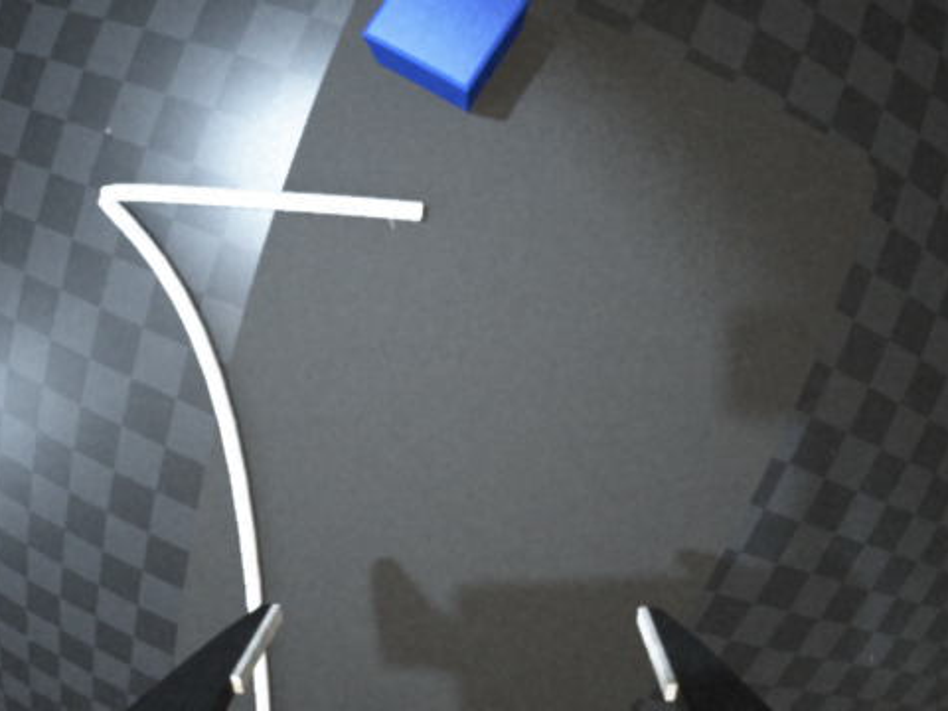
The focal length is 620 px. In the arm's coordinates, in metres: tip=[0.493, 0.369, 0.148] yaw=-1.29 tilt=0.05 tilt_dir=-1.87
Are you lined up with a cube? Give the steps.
Cube: pixel (445, 42)
Spot straight below the gripper: (459, 501)
Offset right in the image ≈ -0.001 m
Offset up in the image ≈ 0.158 m
Image right, in the arm's axes = (cos(yaw), sin(yaw)) = (cos(-1.29), sin(-1.29)) = (0.277, -0.961)
Image up, in the arm's axes = (-sin(yaw), cos(yaw)) = (0.961, 0.277)
Move = offset right × image right + offset up × image up = -0.001 × (0.277, -0.961) + 0.158 × (0.961, 0.277) = (0.152, 0.045) m
New position = tip + move = (0.493, 0.369) + (0.152, 0.045) = (0.645, 0.414) m
Distance to move = √(0.152² + 0.045²) = 0.159 m
Lined up (within 0.02 m)? 0.159 ≥ 0.02, so no
